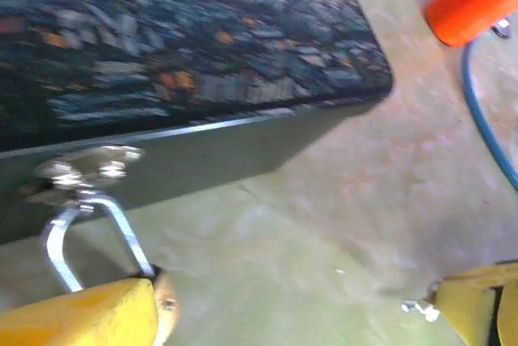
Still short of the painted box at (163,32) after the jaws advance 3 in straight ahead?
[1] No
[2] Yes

1

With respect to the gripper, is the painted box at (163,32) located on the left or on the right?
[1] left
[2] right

1

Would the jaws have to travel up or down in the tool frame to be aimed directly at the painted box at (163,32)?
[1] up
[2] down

1

